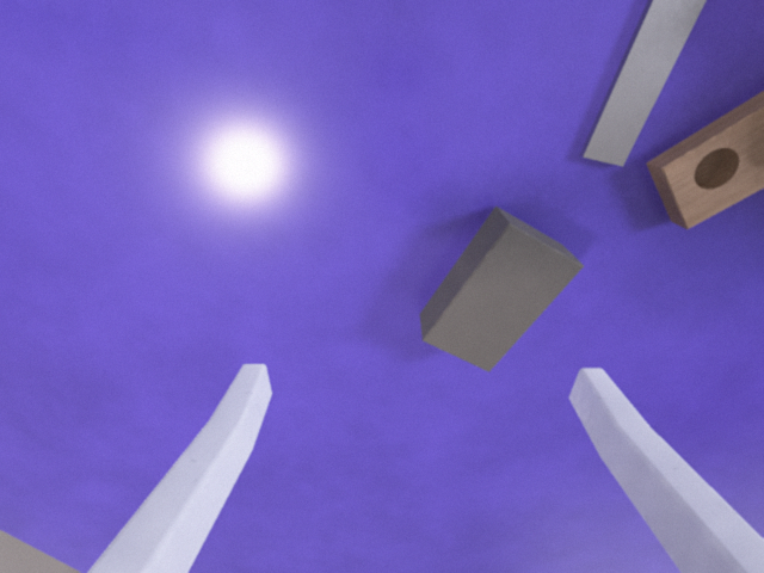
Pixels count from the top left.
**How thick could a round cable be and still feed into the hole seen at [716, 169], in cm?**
1.7

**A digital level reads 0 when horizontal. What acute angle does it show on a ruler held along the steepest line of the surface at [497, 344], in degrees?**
0

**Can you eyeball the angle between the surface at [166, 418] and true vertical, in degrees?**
90

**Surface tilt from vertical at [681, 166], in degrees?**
89

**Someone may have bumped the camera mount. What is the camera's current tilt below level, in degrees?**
62

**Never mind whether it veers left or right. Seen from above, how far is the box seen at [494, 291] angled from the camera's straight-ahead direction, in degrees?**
25

